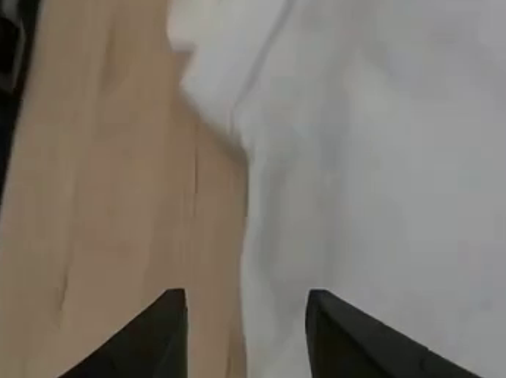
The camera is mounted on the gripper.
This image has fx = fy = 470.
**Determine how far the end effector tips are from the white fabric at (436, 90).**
Around 0.145 metres to the white fabric at (436, 90).

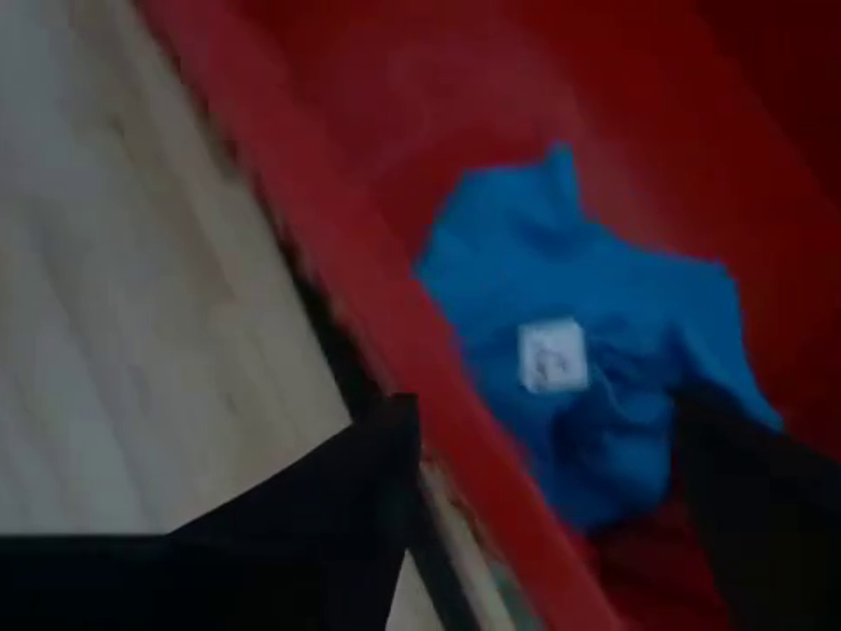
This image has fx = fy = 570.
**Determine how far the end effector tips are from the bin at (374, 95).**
Around 0.353 metres to the bin.

